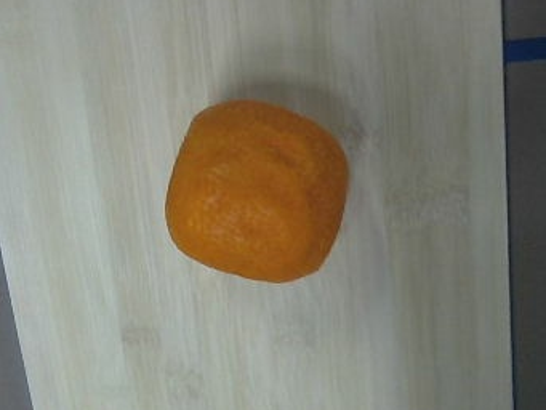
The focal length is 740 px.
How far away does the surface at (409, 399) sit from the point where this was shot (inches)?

14.4in

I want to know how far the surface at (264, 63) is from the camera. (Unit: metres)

0.335m

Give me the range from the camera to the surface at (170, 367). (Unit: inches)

14.8in

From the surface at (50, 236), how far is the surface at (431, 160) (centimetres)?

18.6cm

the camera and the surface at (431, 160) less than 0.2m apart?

No

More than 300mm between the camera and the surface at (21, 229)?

Yes

